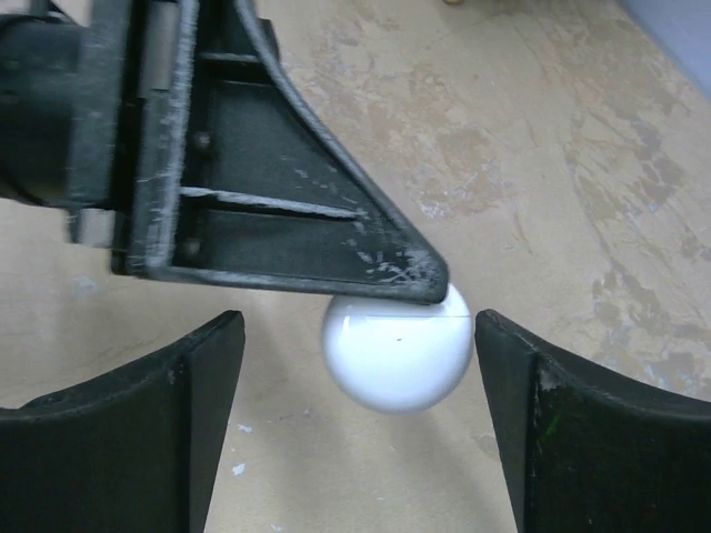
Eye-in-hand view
Question: How far from the camera would you say the surface at 277,102 is?
A: 22.3 cm
B: 39.4 cm
C: 12.6 cm
D: 69.7 cm
Answer: C

Question: depth of the surface at 149,419
A: 33.5 cm
B: 16.8 cm
C: 8.4 cm
Answer: C

Question: What's the depth to the surface at 294,144?
A: 6.8 cm
B: 12.6 cm
Answer: B

Question: Camera distance of the surface at 456,18?
A: 72.2 cm
B: 39.4 cm
Answer: B

Question: I wonder if the surface at 497,227 is further away from the camera than the surface at 442,340.
A: Yes
B: No
Answer: A

